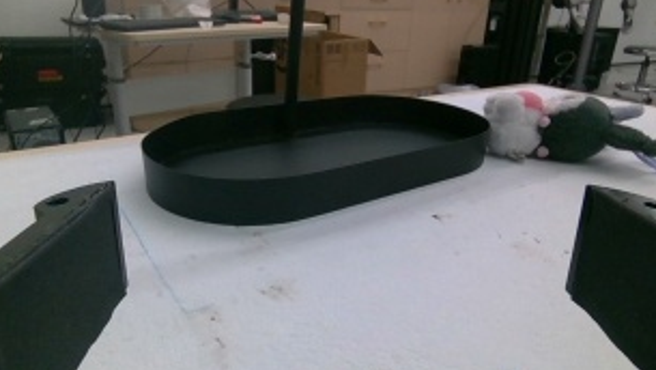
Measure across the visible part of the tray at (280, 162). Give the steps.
True size ≈ 25.4 cm
Edge pixels: (147, 178), (485, 140)
Size in the image = √((485 - 147)² + (178 - 140)²) = 340 px
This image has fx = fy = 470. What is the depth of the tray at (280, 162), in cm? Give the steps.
Depth = focal length × true size / size in the image = 470 × 25.4 / 340 = 35.1 cm
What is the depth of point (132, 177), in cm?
34.7
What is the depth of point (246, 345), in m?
0.188
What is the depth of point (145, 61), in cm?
223.0
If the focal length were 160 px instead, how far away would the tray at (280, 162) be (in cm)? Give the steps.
Depth = focal length × true size / size in the image = 160 × 25.4 / 340 = 12.0 cm
